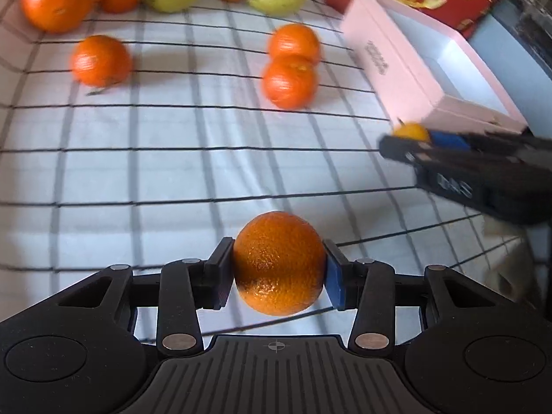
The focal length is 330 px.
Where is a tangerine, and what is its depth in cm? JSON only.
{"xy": [297, 39], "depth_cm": 26.0}
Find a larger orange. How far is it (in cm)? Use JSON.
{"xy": [277, 250], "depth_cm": 11.7}
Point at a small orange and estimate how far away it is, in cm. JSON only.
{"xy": [100, 61], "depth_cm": 18.6}
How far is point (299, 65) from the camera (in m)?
0.247
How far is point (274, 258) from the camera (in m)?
0.116
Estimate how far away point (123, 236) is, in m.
0.162
